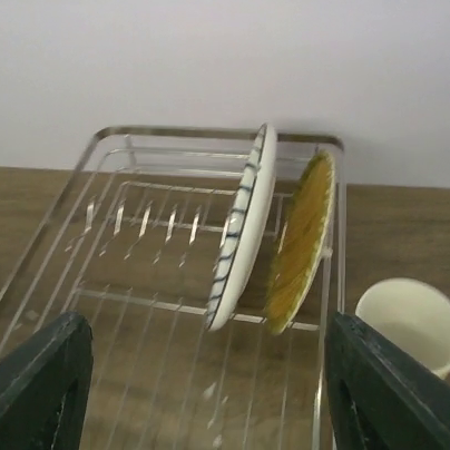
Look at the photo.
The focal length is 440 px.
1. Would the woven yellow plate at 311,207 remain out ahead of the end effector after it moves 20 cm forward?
Yes.
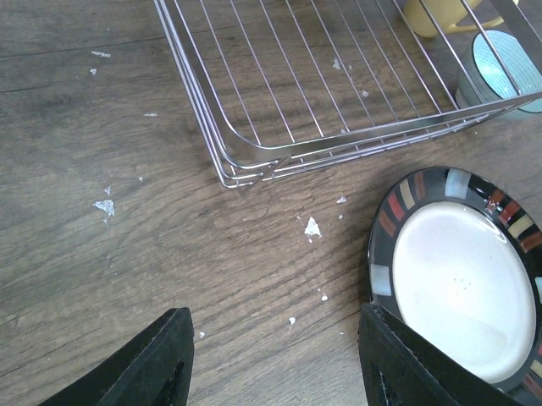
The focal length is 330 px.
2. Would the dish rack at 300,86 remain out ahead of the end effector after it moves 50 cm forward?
No.
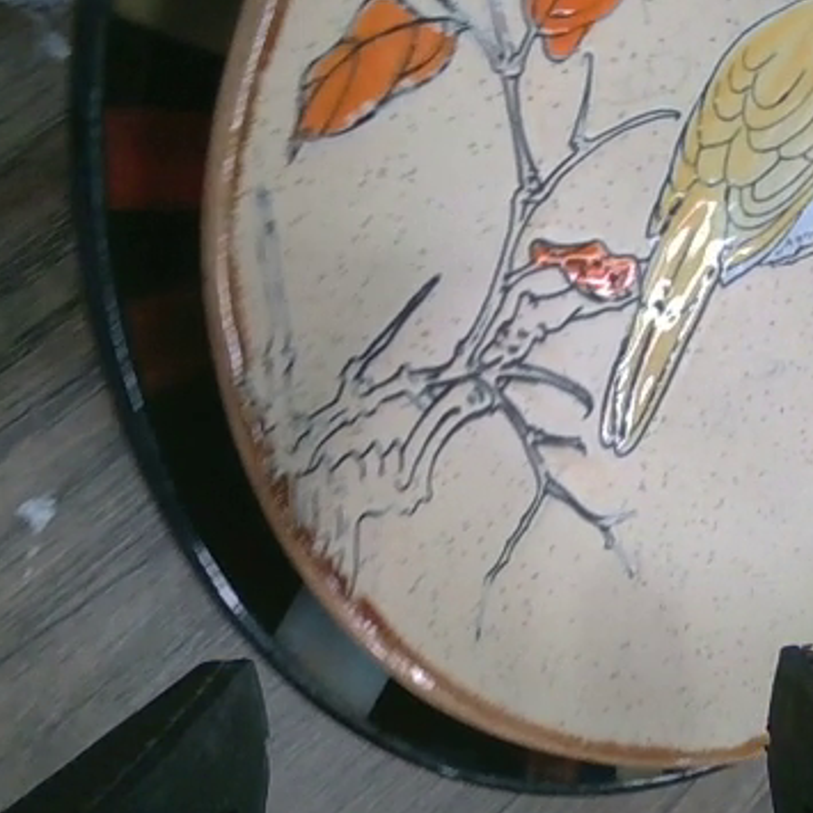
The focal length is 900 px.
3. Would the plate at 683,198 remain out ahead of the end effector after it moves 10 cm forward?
No.
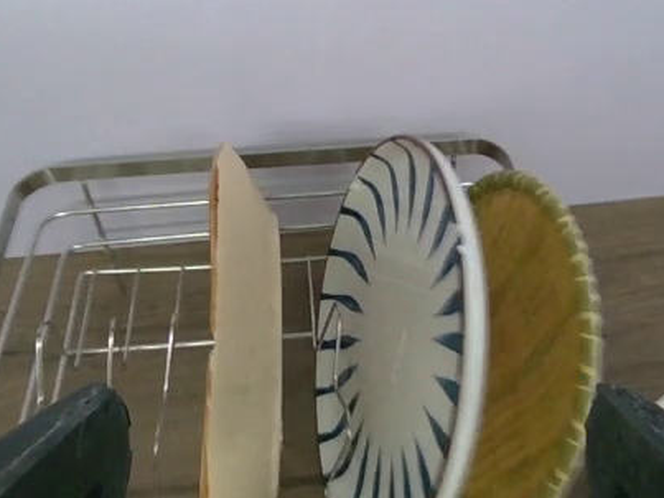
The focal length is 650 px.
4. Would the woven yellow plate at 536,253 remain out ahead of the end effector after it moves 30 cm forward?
No.
